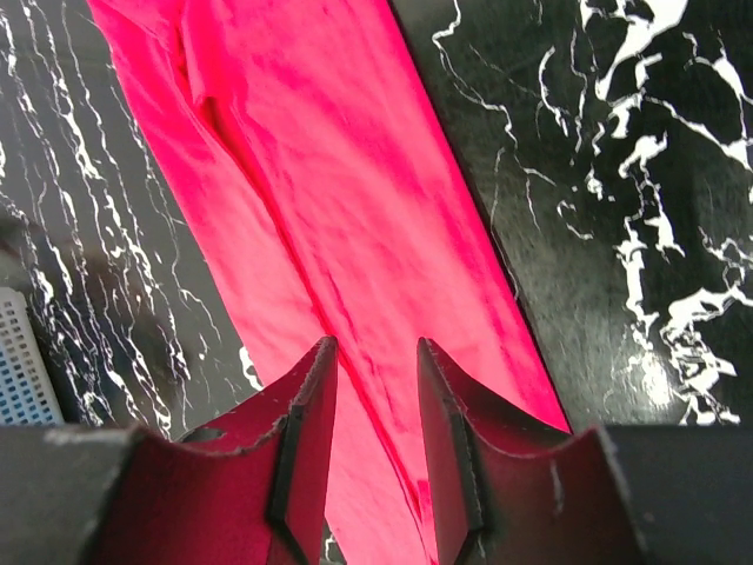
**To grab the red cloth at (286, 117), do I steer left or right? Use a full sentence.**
The lateral correction needed for the red cloth at (286, 117) is to the left.

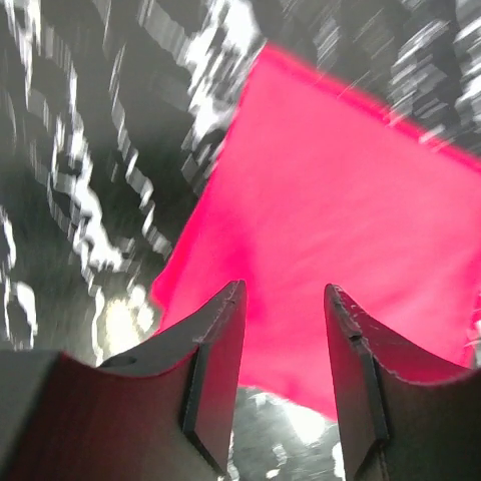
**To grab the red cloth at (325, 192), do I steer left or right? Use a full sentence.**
The lateral correction needed for the red cloth at (325, 192) is to the right.

